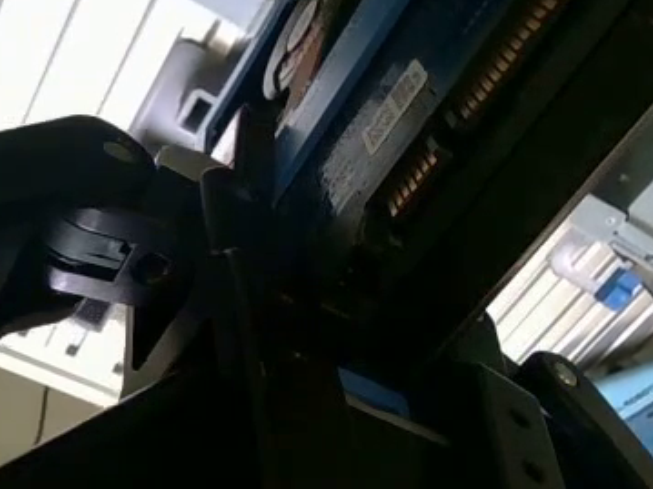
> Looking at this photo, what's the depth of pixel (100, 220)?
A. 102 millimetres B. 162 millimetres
A
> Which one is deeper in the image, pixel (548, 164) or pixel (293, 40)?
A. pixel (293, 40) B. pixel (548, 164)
A
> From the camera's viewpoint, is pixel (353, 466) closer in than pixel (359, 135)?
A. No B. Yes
B
